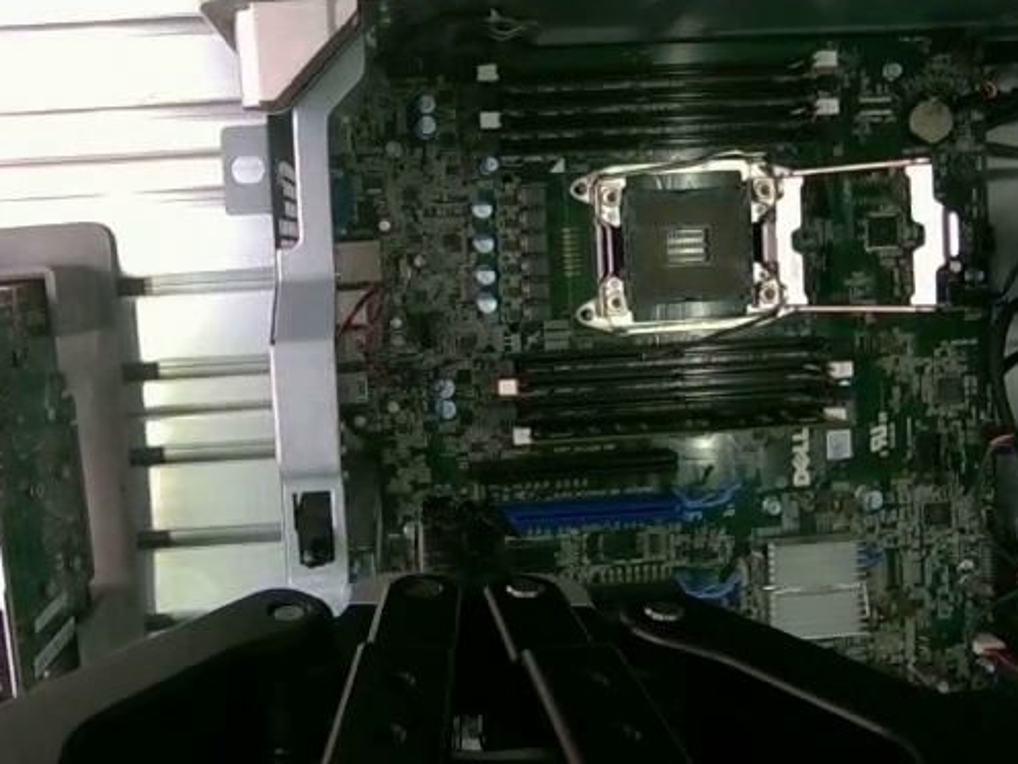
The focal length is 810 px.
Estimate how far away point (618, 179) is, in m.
0.360
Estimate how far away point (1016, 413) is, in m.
0.381
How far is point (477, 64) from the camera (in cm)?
35.2
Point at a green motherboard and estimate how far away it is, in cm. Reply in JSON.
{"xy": [776, 465], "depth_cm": 36.8}
